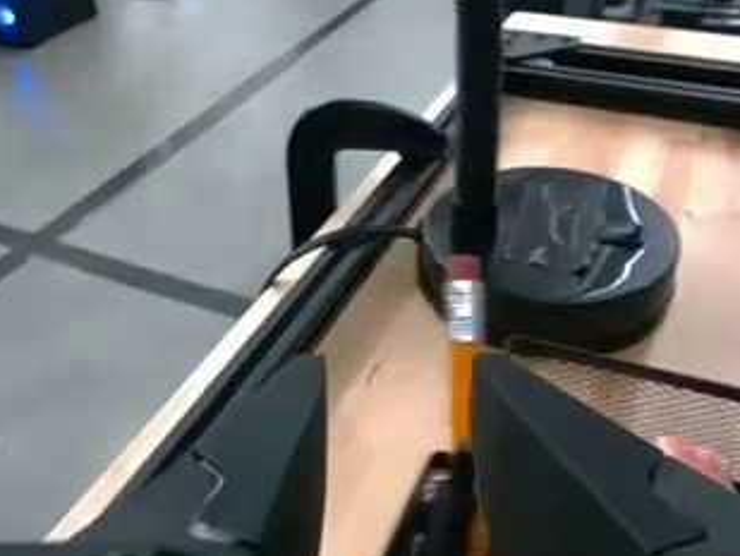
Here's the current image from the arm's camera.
<question>Who is nearer to the camera, point <173, 427> or point <171, 219>?</question>
<answer>Point <173, 427>, by the look of it.</answer>
<question>depth from camera for point <338, 3></question>
<answer>3.50 m.</answer>
<question>For this image, determine the depth of point <168, 137>.</question>
<answer>About 2.49 m from the camera.</answer>
<question>I want to know how far point <173, 427> is from point <171, 219>.</question>
<answer>Straight line: 1.85 m.</answer>
<question>What's the depth to point <8, 303>?</question>
<answer>1.81 m from the camera.</answer>
<question>Could you check which is nearer to the camera, point <262, 68> or point <561, 25>?</question>
<answer>Going with point <561, 25>.</answer>
<question>Distance, point <168, 137> to point <262, 68>?</question>
<answer>Around 0.61 m.</answer>
